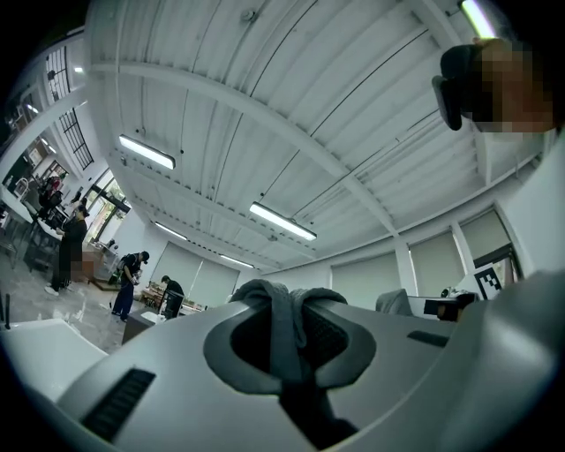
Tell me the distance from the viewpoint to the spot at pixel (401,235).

~78.4 in

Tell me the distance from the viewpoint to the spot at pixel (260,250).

~159.2 in

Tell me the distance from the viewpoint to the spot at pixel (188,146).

~58.5 in

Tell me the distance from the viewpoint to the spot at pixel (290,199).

~81.0 in

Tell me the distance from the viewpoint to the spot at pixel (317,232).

~106.9 in

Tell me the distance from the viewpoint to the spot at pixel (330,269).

~122.5 in

